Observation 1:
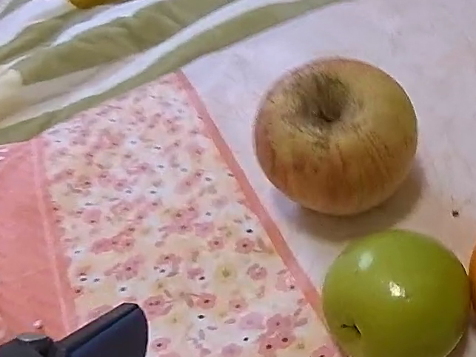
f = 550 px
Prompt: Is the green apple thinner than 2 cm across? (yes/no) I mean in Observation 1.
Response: No.

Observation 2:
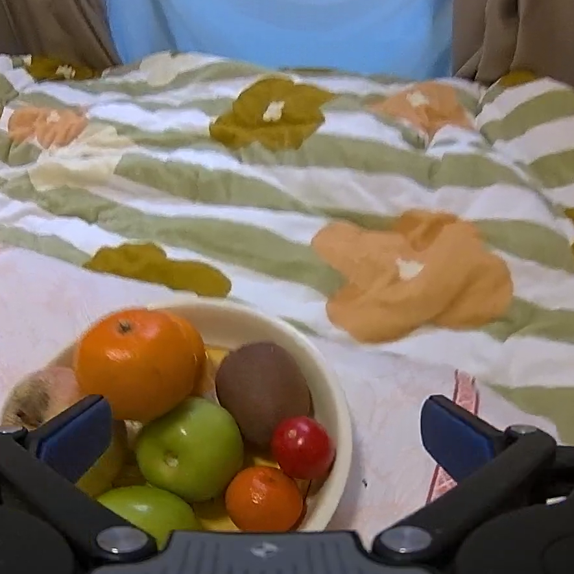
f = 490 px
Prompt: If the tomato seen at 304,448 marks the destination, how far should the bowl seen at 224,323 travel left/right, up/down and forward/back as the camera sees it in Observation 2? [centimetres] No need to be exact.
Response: Right 4 cm, down 5 cm, back 9 cm.

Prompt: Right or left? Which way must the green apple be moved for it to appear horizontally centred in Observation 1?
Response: Left.

